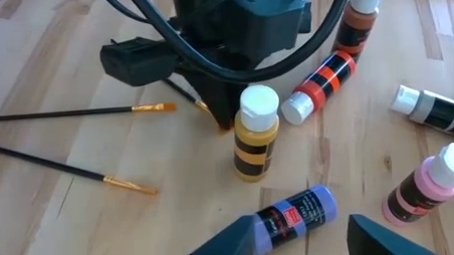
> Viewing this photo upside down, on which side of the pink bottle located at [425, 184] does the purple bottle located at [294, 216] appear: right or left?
right
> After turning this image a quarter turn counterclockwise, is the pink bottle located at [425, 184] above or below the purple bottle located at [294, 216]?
above
